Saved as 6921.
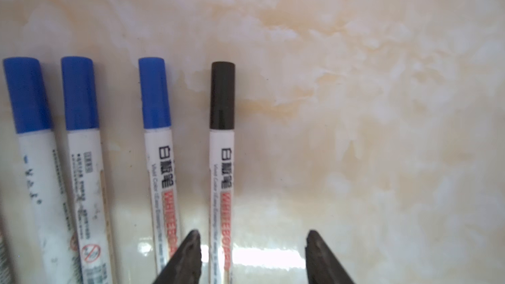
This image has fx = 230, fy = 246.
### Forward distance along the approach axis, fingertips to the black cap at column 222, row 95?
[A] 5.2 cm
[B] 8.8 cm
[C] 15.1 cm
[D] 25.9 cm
A

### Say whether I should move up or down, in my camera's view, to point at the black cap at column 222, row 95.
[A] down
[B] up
B

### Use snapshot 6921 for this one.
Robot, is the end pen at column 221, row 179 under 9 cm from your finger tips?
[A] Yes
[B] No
A

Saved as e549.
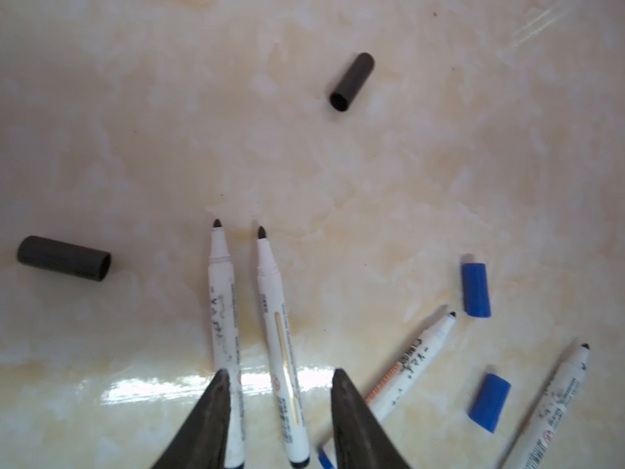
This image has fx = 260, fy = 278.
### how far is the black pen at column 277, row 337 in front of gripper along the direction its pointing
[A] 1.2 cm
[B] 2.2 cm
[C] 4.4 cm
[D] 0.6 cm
C

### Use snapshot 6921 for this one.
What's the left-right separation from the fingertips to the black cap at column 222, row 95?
Left by 1.4 cm

